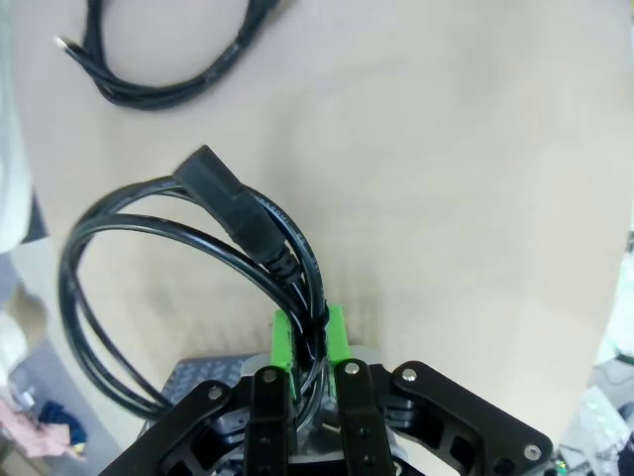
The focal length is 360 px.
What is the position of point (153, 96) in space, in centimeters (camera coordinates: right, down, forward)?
(-12.0, -10.7, 22.8)

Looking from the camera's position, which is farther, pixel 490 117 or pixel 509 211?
pixel 509 211

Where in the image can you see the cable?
(119, 223)

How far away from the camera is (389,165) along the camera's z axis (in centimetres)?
26.6

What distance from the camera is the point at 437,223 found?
28.6cm

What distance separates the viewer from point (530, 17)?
214 millimetres

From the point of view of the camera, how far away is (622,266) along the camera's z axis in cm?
30.9

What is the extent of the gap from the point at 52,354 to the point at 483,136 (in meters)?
2.116

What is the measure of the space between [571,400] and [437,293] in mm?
327

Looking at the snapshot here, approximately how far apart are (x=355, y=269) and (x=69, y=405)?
2269 mm

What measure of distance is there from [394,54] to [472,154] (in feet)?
0.324

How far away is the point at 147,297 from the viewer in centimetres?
30.9

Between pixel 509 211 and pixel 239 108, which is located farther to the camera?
pixel 509 211

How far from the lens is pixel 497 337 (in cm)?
33.7

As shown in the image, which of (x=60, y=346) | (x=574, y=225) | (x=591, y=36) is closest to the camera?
(x=591, y=36)

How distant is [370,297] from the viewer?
1.025 feet

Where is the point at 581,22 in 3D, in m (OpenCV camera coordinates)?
(0.232, -0.196, 0.211)

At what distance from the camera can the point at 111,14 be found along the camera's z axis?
20.8cm
